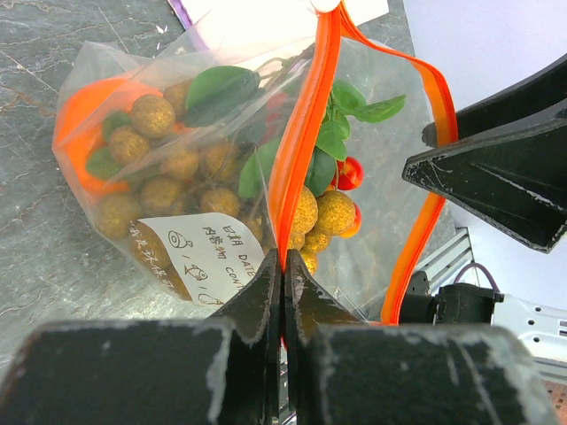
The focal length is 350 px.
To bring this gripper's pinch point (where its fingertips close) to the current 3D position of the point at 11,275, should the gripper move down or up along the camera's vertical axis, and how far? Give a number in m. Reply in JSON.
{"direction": "down", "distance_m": 0.026}

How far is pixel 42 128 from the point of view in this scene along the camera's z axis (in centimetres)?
26.1

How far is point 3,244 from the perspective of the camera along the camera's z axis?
240 millimetres

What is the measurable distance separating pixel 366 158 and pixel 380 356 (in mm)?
516

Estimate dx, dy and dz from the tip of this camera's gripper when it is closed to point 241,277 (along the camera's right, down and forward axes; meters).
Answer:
(-0.020, 0.011, 0.012)

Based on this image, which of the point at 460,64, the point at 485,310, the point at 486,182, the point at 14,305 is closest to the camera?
the point at 486,182

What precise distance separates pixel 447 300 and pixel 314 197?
1.065ft

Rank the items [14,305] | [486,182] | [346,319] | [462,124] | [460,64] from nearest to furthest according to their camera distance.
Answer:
[346,319]
[486,182]
[462,124]
[14,305]
[460,64]

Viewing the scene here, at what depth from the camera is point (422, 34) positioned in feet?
2.199

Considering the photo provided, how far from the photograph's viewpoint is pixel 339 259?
1.525 ft

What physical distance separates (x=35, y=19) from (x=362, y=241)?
1.407ft

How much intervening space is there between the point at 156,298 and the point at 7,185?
141 mm

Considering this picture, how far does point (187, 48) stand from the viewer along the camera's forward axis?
34.3 centimetres

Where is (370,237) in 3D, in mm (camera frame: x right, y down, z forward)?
(121, 38, 514)

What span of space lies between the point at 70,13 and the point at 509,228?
0.355 metres

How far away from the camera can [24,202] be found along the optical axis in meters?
0.250

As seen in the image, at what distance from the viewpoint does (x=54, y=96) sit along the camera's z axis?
268 mm

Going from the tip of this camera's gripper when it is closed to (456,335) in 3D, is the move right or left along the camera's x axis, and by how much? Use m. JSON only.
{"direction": "right", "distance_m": 0.018}

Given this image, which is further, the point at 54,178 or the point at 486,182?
the point at 54,178

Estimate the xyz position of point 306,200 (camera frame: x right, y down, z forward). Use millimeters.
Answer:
(9, -6, 180)

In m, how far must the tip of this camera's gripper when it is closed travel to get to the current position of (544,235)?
0.126

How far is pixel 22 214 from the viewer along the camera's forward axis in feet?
0.815

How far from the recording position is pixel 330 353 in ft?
0.105

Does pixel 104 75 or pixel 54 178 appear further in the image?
pixel 104 75

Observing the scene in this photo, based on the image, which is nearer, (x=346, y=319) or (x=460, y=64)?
(x=346, y=319)

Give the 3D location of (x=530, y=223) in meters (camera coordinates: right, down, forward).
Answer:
(0.118, 0.006, 0.168)

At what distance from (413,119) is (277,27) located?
32.2cm
